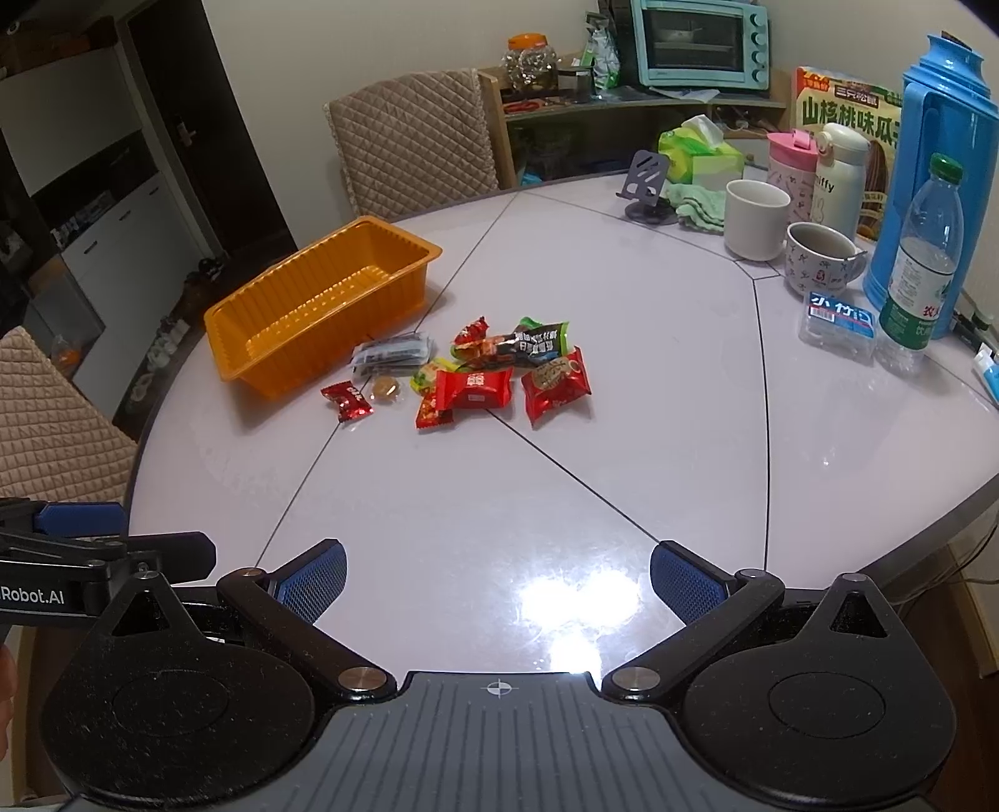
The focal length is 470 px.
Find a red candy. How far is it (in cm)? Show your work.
Pixel: (459, 390)
Edge pixels: (435, 390), (510, 388)
Span in pixels = √((510 − 435)² + (390 − 388)²) = 75 px
Physical span ≈ 6.6 cm
Distance from the camera = focal length × physical span / span in pixels = 470 × 6.6 / 75 = 41.4 cm
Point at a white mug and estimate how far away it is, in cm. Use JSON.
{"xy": [757, 210], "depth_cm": 43.4}
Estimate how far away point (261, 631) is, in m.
0.067
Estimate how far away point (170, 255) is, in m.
2.265
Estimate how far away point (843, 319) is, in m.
0.366
